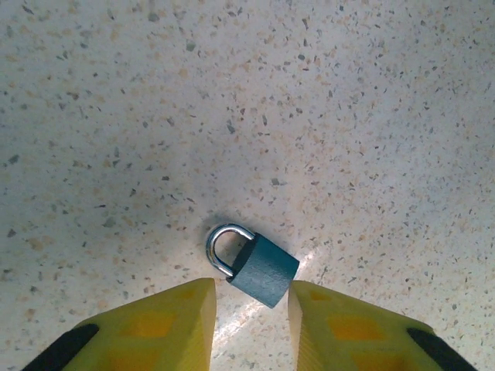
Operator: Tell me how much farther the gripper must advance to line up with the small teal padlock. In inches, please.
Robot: around 1.2 inches
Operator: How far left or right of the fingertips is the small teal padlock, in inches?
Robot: 0.2 inches right
